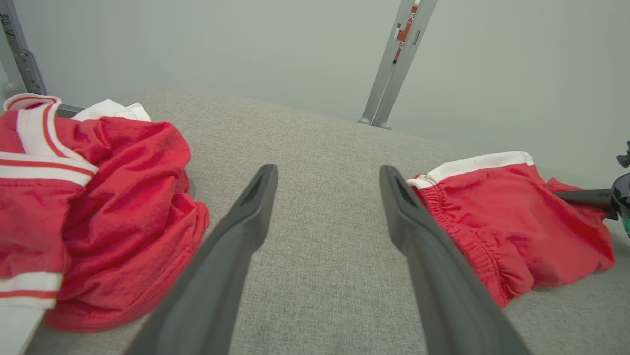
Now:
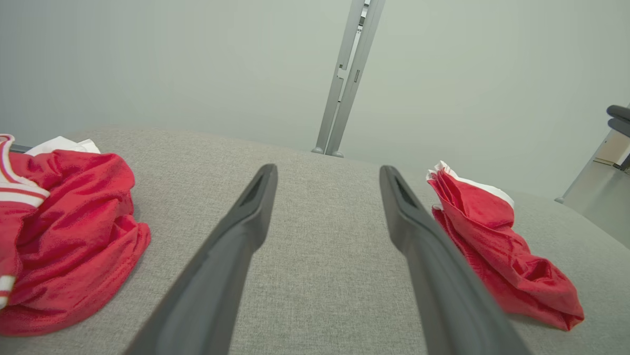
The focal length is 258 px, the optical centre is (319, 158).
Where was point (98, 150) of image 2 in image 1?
[148, 116]
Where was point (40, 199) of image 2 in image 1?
[87, 176]
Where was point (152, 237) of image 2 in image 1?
[210, 218]
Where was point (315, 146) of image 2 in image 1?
[362, 117]
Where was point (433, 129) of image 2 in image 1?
[500, 102]
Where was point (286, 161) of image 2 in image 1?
[343, 134]
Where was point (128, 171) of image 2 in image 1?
[182, 142]
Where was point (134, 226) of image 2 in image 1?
[192, 206]
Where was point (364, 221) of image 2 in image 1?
hidden
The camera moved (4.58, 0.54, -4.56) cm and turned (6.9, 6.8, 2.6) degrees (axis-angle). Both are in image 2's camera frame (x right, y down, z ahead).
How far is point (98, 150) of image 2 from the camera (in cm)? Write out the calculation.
In image 1: (148, 116)
Lens distortion: too large to triangulate
Depth ≈ 34.4 cm
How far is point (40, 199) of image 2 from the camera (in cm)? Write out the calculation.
In image 1: (87, 176)
Lens distortion: too large to triangulate
Depth ≈ 18.1 cm
